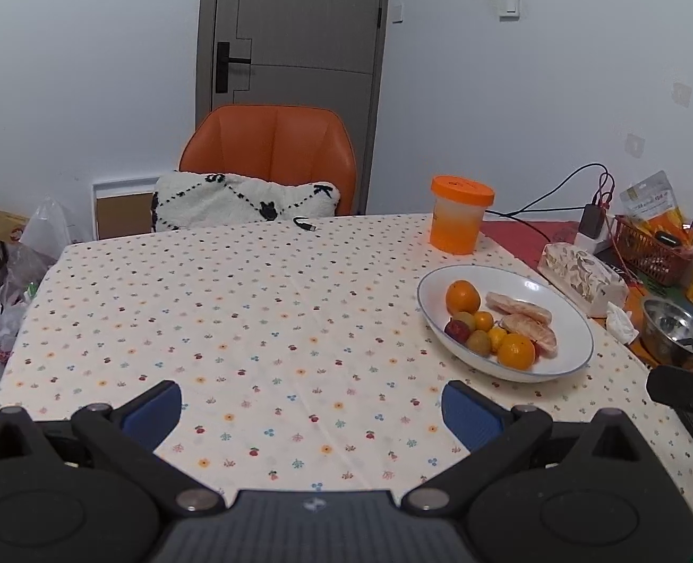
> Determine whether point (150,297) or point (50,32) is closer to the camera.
point (150,297)
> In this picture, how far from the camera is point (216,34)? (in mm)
1373
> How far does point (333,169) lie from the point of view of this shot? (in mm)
991
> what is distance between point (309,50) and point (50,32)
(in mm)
1167
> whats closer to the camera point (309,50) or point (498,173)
point (498,173)
